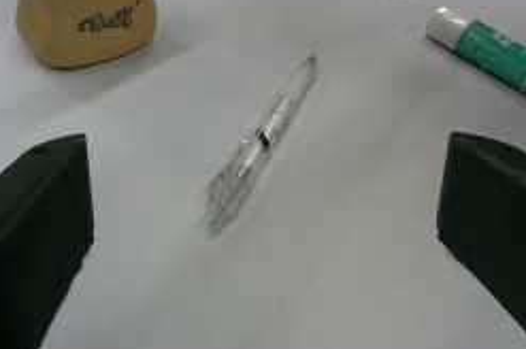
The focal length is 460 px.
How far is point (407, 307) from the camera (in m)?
0.20
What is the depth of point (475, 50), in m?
0.32
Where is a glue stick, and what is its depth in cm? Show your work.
Location: (463, 35)
Edges: (488, 71), (506, 37)
Apparent span = sqrt((506 - 488)^2 + (71 - 37)^2) = 38 px
Real span: about 2.5 cm
Distance from the camera = focal length * real span / apparent span = 460 * 2.5 / 38 = 30.3 cm
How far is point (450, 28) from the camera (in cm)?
32.7
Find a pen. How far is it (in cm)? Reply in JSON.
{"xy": [228, 190], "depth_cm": 22.4}
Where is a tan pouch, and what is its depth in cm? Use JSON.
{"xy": [88, 9], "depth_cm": 25.1}
